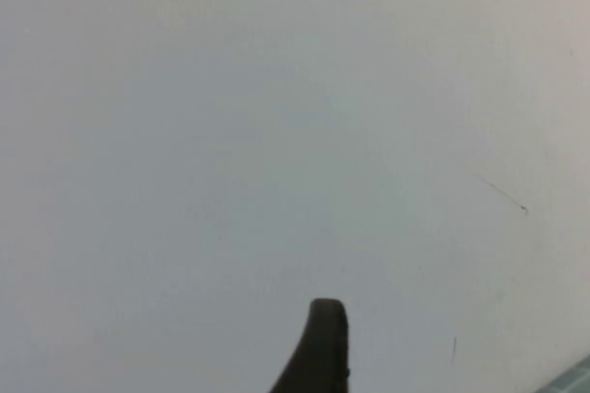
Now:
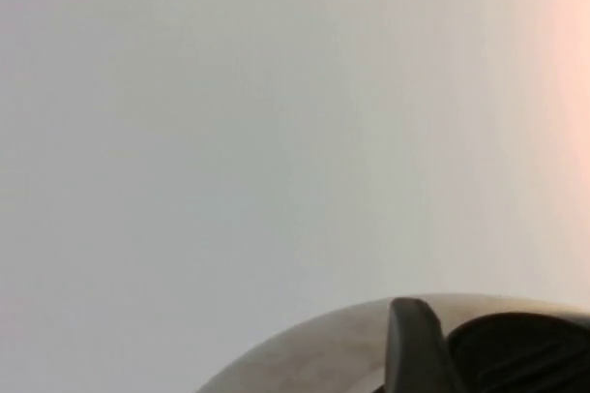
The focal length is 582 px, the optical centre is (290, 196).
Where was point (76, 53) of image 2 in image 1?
out of view
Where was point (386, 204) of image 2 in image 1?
out of view
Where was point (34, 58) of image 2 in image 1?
out of view
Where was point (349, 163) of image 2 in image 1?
out of view
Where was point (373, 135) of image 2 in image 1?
out of view
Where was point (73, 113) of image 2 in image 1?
out of view
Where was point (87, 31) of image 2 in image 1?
out of view
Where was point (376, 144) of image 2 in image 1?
out of view
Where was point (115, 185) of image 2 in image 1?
out of view
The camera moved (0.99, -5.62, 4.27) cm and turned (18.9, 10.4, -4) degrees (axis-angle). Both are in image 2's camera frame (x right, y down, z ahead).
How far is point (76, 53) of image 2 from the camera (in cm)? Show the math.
In image 1: out of view, so can't triangulate
Depth: about 32.6 cm
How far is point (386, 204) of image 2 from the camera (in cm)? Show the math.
In image 1: out of view, so can't triangulate
Depth: about 38.8 cm
